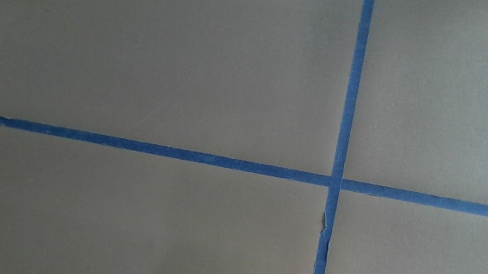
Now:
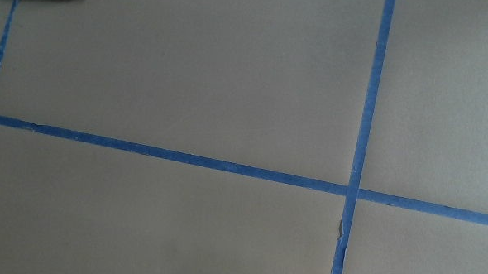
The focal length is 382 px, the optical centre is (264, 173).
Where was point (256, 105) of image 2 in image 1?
[234, 93]
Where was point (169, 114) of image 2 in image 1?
[144, 105]
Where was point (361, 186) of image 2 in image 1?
[344, 176]
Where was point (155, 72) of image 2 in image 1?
[127, 61]
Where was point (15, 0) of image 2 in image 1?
out of view
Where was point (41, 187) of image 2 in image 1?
[13, 184]
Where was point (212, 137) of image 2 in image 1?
[189, 128]
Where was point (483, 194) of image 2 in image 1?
[472, 181]
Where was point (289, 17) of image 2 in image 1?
[267, 0]
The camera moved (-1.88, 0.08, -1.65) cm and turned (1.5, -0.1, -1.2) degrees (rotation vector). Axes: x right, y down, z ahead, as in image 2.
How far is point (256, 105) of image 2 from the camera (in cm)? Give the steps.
Same point in image 1: (234, 93)
Lens distortion: small
Corrected for the turn = (234, 93) rotated by (-1.5, 0.1, 1.2) degrees = (236, 103)
Shift in x = 236 - 256 = -20 px
Pixels from centre = 236 - 264 = -28 px
Depth = (focal length * move right - pixels from centre * move ahead) / shift = (382 * (-1.88) - (-28) * (-1.65)) / (-20) = (-718.16 - 46.2) / (-20) = -764.36 / (-20) = 38.2 cm
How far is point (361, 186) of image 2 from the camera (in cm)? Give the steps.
Same point in image 1: (344, 176)
Lens distortion: small
Corrected for the turn = (344, 176) rotated by (-1.5, 0.1, 1.2) degrees = (345, 188)
Shift in x = 345 - 361 = -16 px
Pixels from centre = 345 - 264 = 81 px
Depth = (focal length * move right - pixels from centre * move ahead) / shift = (382 * (-1.88) - 81 * (-1.65)) / (-16) = (-718.16 - (-133.65)) / (-16) = -584.51 / (-16) = 36.5 cm
